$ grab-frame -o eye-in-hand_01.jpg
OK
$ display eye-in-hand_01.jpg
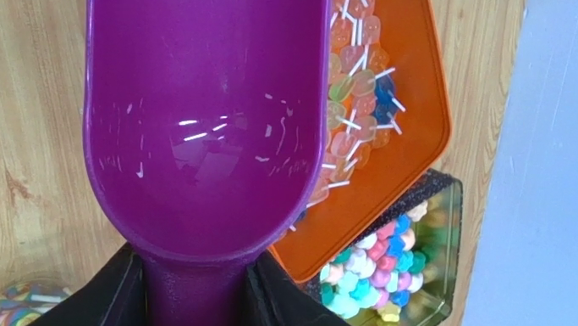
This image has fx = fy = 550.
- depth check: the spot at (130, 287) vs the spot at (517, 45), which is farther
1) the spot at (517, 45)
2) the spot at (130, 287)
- 1
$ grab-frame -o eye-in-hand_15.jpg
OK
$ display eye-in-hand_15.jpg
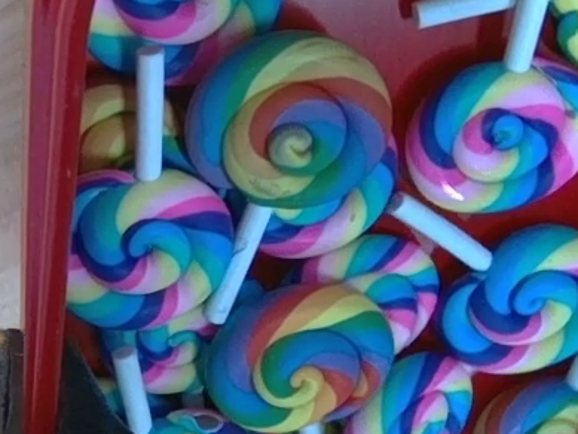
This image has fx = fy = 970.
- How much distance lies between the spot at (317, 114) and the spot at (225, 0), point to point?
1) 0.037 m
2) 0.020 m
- 2
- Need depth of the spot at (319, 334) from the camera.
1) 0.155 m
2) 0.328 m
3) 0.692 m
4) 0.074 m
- 1
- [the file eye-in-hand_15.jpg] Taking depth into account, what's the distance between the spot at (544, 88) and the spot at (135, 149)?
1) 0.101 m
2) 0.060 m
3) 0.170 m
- 2
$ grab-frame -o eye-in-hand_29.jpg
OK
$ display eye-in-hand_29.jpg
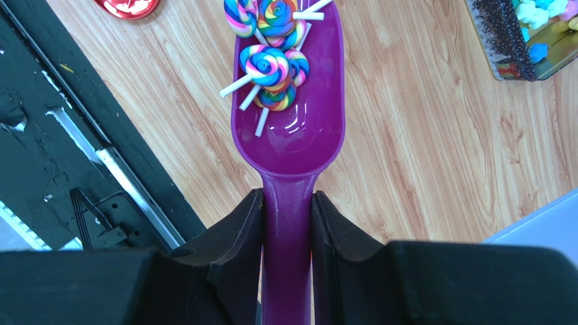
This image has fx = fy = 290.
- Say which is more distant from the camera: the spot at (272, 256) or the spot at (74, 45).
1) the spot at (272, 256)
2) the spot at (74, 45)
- 2
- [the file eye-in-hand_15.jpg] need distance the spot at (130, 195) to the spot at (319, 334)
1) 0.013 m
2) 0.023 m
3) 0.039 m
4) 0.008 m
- 3
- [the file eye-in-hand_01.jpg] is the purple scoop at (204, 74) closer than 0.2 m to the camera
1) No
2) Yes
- 2
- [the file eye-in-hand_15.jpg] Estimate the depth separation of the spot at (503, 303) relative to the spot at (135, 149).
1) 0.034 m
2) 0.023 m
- 1
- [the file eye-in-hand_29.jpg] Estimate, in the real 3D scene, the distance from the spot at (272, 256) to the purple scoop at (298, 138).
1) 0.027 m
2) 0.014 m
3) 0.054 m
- 3
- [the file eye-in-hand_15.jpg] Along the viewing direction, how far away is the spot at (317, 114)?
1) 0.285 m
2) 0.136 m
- 2
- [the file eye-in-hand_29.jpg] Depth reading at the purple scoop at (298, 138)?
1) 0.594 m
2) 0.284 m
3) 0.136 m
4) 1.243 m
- 3
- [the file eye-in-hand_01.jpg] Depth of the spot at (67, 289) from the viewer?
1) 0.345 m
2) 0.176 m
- 1
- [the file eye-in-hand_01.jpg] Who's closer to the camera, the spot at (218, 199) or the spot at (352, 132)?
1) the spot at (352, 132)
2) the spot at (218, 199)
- 2
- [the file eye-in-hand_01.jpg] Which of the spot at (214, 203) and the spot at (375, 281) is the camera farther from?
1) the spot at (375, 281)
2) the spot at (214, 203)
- 1
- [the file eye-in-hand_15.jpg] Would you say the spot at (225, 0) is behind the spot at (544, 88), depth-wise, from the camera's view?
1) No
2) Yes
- 1
